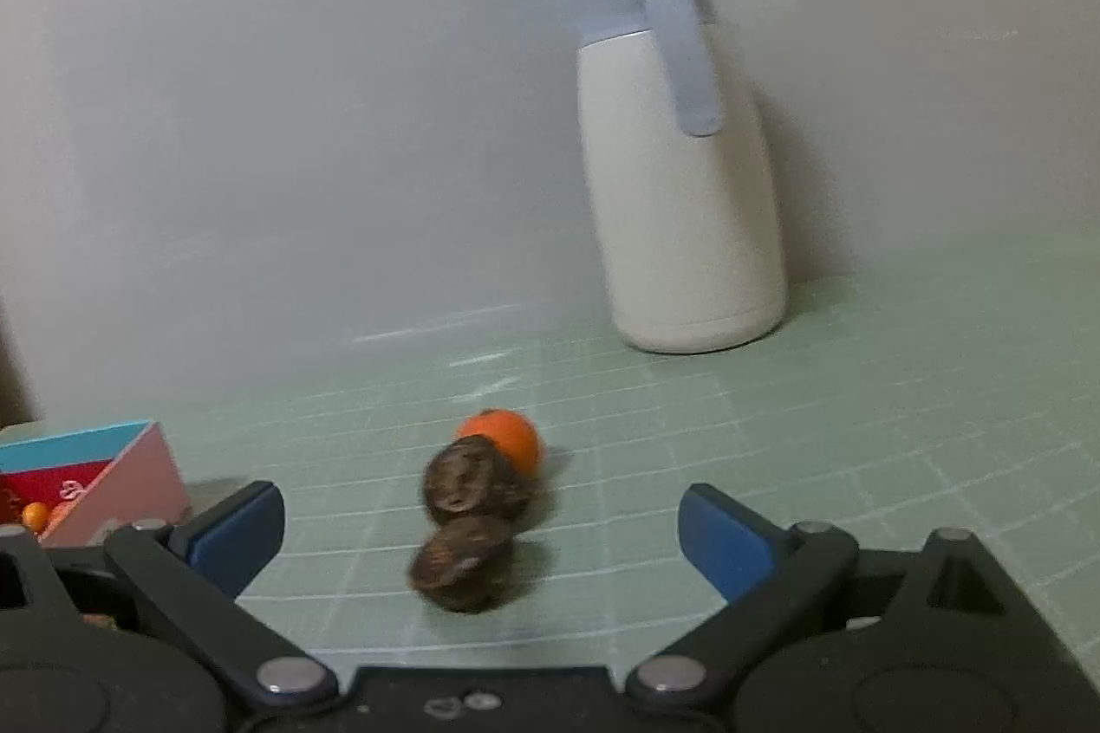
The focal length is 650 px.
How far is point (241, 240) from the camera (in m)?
0.559
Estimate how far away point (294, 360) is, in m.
0.586
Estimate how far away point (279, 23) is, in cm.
49.6
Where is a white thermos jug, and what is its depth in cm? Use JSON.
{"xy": [680, 180], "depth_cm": 36.2}
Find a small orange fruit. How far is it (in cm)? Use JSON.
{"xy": [510, 431], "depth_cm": 28.8}
